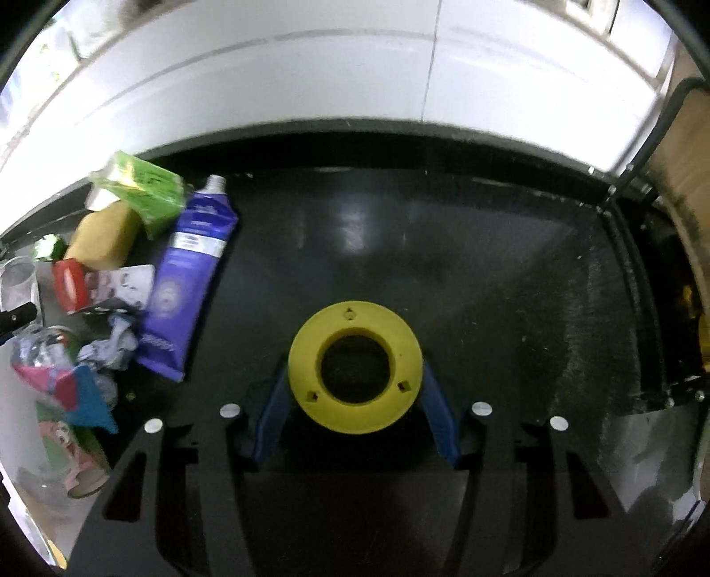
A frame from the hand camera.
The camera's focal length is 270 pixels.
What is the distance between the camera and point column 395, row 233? 0.186 metres.
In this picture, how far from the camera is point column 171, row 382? 0.142 metres.
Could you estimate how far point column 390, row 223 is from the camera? 0.189 metres.
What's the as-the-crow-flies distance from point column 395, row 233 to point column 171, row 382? 0.185 metres.
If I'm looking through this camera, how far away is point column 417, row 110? 0.171 metres.
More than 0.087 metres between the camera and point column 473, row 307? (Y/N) Y.
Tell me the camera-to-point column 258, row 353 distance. 0.153 metres.
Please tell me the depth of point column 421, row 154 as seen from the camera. 0.192 metres.
